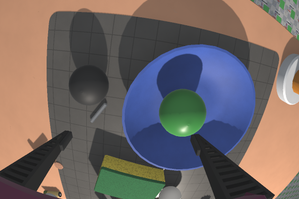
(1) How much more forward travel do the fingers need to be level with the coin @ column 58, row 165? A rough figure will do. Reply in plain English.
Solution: 11cm ahead.
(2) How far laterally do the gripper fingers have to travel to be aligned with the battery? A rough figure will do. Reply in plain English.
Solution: Approximately 20cm left.
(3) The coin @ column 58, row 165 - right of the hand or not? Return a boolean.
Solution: false
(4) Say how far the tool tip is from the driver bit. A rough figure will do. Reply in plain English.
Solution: The gap is 12cm.
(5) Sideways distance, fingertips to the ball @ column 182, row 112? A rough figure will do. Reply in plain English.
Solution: From here, 5cm right.
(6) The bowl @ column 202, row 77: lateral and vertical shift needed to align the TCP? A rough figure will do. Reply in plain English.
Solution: Jog 9cm right and 2cm up.
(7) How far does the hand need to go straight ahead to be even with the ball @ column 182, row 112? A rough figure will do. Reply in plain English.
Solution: I'd say 5cm.
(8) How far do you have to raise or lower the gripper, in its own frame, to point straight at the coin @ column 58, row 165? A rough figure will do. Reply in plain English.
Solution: Target offset 16cm down.
